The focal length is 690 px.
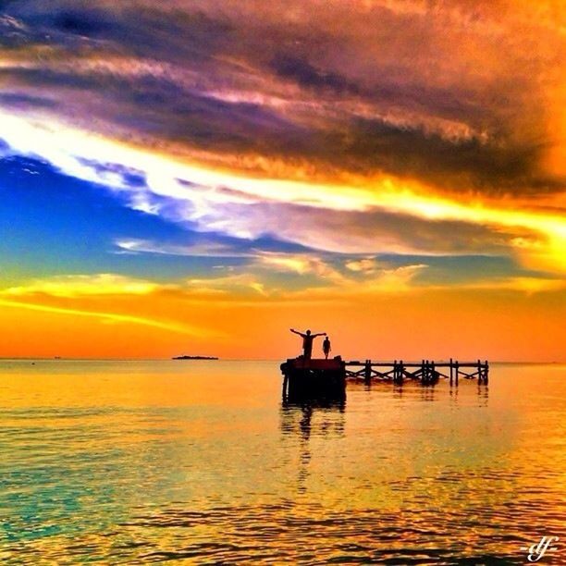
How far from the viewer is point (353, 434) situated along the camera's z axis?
41.3 m

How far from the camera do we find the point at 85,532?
62.3ft

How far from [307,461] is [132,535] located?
1321 centimetres

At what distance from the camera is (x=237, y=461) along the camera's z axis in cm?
3084

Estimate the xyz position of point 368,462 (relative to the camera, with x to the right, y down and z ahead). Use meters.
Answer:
(3.75, 7.89, 30.36)

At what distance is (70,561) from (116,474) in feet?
36.4

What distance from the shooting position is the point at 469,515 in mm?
20734

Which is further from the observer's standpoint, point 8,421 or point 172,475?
point 8,421

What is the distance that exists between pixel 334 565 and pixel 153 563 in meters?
4.20

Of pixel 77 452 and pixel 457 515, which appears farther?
pixel 77 452

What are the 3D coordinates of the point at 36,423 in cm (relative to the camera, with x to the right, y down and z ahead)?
(-1728, 982, 4856)

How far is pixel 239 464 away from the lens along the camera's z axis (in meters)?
29.8

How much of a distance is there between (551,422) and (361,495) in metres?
32.0

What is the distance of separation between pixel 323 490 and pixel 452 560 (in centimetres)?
821

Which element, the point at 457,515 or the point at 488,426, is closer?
the point at 457,515

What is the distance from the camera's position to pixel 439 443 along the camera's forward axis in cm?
3725

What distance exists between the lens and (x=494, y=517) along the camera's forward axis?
67.5ft

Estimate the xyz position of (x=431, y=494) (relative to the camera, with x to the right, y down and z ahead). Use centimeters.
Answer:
(508, 723, 2370)

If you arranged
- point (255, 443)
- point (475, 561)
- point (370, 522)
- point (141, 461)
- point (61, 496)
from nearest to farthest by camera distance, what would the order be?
1. point (475, 561)
2. point (370, 522)
3. point (61, 496)
4. point (141, 461)
5. point (255, 443)

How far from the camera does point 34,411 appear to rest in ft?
195

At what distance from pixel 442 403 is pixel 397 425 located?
24.2m

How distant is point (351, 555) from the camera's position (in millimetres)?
16719

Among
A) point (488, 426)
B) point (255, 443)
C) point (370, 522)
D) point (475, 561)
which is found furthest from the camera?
point (488, 426)
